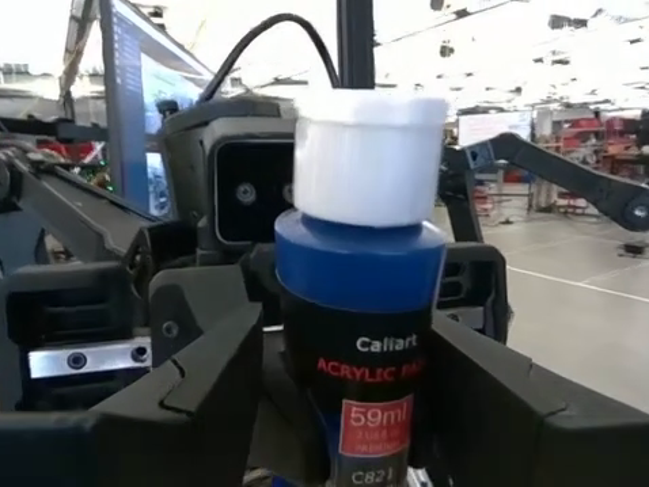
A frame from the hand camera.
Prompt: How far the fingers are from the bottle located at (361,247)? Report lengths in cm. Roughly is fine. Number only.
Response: 4

